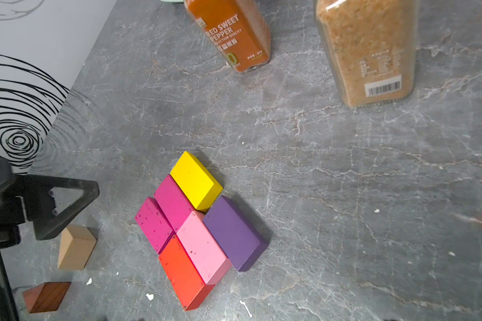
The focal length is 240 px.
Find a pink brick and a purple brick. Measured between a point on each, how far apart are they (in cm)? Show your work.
Pink brick: pixel (209, 259), depth ≈ 20.9 cm
Purple brick: pixel (240, 240), depth ≈ 19.9 cm
Gap in the image plane ≈ 3.2 cm
Depth gap = 20.9 - 19.9 = 1.0 cm
Distance = √(gap in the image plane² + depth gap²) = √(3.2² + 1.0²) = 3.4 cm
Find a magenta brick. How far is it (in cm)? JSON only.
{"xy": [175, 204], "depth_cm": 24.8}
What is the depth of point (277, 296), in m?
0.188
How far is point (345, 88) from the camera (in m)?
0.176
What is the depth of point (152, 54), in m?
0.378
